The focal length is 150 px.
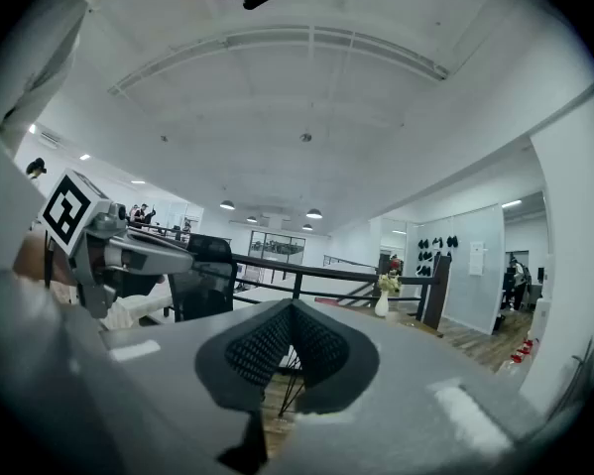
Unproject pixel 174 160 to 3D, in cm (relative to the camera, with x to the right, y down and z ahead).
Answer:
(-373.4, -230.9, 338.8)

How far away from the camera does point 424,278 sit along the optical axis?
4.482ft

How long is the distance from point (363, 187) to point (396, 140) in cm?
157.4

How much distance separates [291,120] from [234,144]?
1.60 m

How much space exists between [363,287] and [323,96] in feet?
11.57

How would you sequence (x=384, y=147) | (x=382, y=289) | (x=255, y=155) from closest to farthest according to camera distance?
(x=382, y=289) → (x=384, y=147) → (x=255, y=155)

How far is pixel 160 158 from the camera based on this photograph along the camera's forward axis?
3.13 m

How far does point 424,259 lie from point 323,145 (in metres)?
4.03

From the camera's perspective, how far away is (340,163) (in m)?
3.53

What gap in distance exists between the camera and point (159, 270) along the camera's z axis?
0.12 metres

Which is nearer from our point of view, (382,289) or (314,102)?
(382,289)

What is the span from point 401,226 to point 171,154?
7201 mm

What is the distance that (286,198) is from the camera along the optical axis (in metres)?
5.46

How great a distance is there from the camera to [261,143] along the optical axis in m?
3.11

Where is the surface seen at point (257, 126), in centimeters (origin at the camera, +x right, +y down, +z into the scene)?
(-82.8, -234.6, 262.7)

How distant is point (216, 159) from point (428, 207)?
6.17 m

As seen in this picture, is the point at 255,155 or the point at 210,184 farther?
the point at 210,184

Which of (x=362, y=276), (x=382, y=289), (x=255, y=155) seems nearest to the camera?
(x=382, y=289)

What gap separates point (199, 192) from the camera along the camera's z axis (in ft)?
16.02

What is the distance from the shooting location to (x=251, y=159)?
3655 millimetres

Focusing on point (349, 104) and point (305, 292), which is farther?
point (349, 104)

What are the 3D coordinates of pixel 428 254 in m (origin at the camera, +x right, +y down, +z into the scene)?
(3.574, 0.505, 3.340)

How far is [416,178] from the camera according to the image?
5.764 feet
